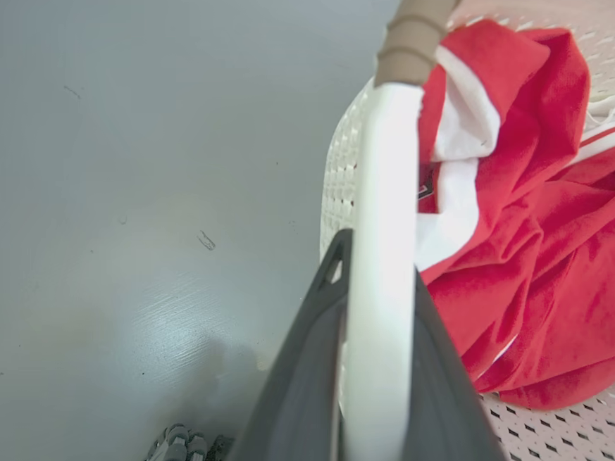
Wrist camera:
less depth (the point at (x=563, y=345) vs the point at (x=458, y=104)): point at (x=458, y=104)
the point at (x=504, y=364) depth estimate (centimetres): 16.7
the point at (x=589, y=194) depth (centimetres): 16.9
depth reading for the point at (x=567, y=316) (centimetres): 16.6
the point at (x=582, y=183) distance from the point at (x=587, y=255) (centimetres): 4.1
straight-line distance the point at (x=567, y=316) to the point at (x=458, y=104) (centimetres): 13.9
